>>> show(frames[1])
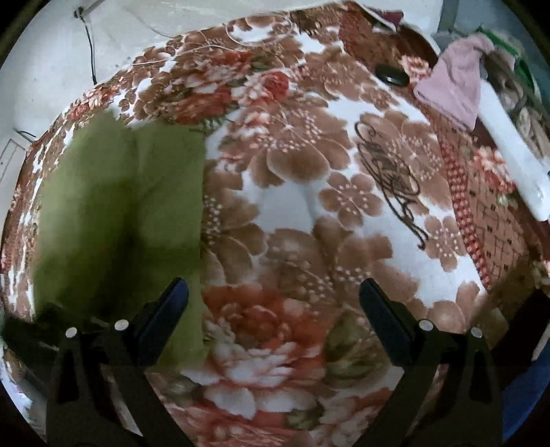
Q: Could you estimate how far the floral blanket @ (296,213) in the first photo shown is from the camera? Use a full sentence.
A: The z-distance from the camera to the floral blanket @ (296,213) in the first photo shown is 26.4 cm.
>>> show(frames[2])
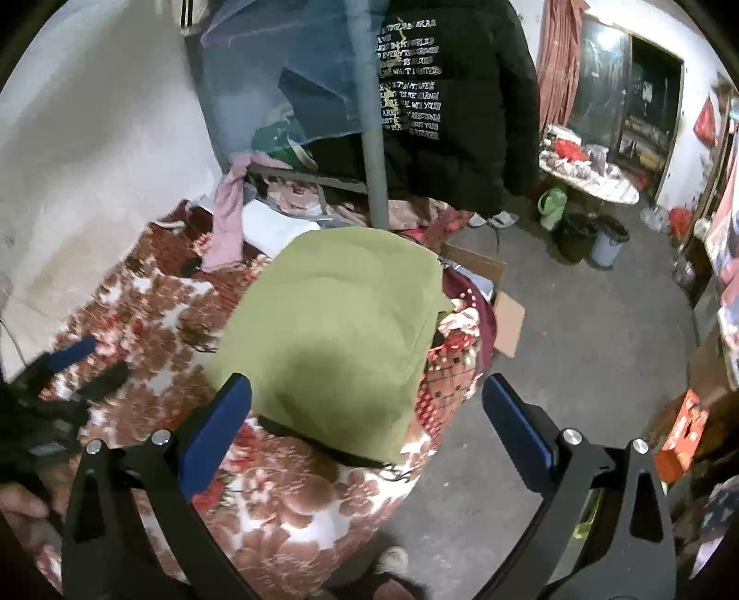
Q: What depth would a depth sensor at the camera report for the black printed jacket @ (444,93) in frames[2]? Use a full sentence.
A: The z-distance from the camera to the black printed jacket @ (444,93) in frames[2] is 46.3 cm.
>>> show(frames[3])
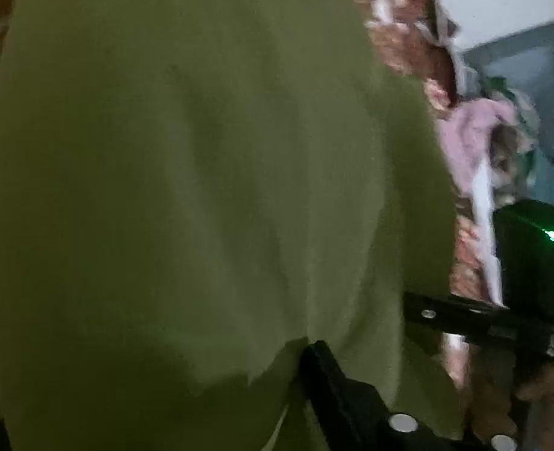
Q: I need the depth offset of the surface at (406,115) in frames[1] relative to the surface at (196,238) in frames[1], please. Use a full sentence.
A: Along the optical axis, the surface at (406,115) in frames[1] is offset behind the surface at (196,238) in frames[1] by 7.6 cm.
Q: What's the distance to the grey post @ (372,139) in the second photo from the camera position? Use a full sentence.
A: The distance between the lens and the grey post @ (372,139) in the second photo is 60.4 cm.
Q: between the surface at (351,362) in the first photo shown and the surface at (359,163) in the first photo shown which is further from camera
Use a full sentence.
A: Between the surface at (351,362) in the first photo shown and the surface at (359,163) in the first photo shown, the one lying at greater depth is the surface at (359,163) in the first photo shown.
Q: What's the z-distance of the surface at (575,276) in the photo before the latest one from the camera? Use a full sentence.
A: The camera sees the surface at (575,276) in the photo before the latest one at a depth of 151.9 cm.
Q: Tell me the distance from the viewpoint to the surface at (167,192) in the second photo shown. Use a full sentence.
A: The depth of the surface at (167,192) in the second photo shown is 93.1 cm.
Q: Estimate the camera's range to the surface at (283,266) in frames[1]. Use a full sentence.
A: The depth of the surface at (283,266) in frames[1] is 23.8 cm.
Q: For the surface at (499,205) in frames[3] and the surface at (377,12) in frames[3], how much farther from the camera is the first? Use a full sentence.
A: Taking the surface at (377,12) in frames[3] as the reference, the surface at (499,205) in frames[3] is farther away by 30.3 cm.
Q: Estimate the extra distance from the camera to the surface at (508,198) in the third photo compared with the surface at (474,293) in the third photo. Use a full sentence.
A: Taking the surface at (474,293) in the third photo as the reference, the surface at (508,198) in the third photo is farther away by 19.8 cm.
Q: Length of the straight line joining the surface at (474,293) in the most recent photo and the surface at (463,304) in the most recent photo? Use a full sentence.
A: The 3D distance between the surface at (474,293) in the most recent photo and the surface at (463,304) in the most recent photo comes to 57.9 cm.
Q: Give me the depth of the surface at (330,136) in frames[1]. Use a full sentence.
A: Seen from the camera, the surface at (330,136) in frames[1] lies at a depth of 30.9 cm.
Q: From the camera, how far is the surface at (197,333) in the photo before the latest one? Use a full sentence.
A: The camera sees the surface at (197,333) in the photo before the latest one at a depth of 71.9 cm.
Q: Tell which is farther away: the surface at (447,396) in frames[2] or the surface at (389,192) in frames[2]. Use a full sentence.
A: From the camera's viewpoint, the farther of the surface at (447,396) in frames[2] and the surface at (389,192) in frames[2] is the surface at (389,192) in frames[2].
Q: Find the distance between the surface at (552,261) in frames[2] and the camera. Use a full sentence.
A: The distance between the lens and the surface at (552,261) in frames[2] is 162.6 cm.
